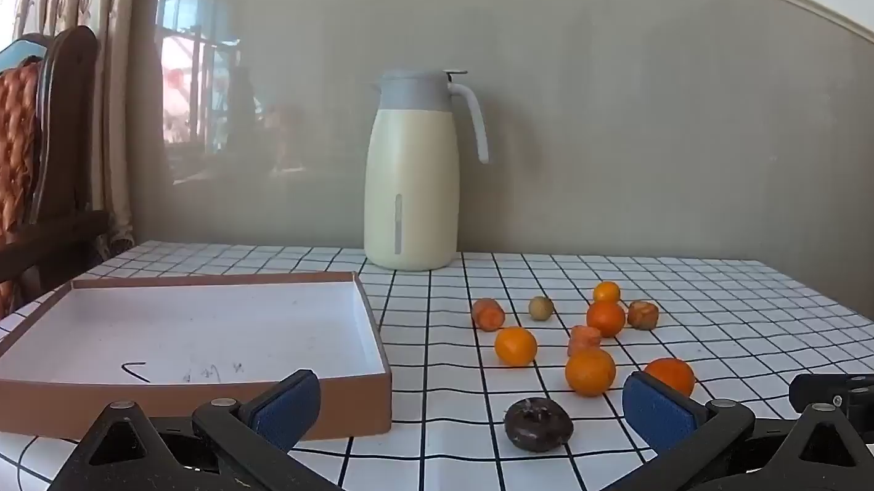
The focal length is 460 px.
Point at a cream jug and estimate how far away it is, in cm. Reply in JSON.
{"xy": [412, 174], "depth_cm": 58.3}
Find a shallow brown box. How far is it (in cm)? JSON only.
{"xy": [184, 331], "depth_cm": 38.4}
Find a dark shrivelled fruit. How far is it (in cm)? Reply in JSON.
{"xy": [539, 424], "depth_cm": 27.5}
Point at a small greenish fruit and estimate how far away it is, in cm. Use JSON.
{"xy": [542, 308], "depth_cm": 47.7}
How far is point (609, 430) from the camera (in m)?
0.300
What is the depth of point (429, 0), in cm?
64.6
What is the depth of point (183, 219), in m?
0.711
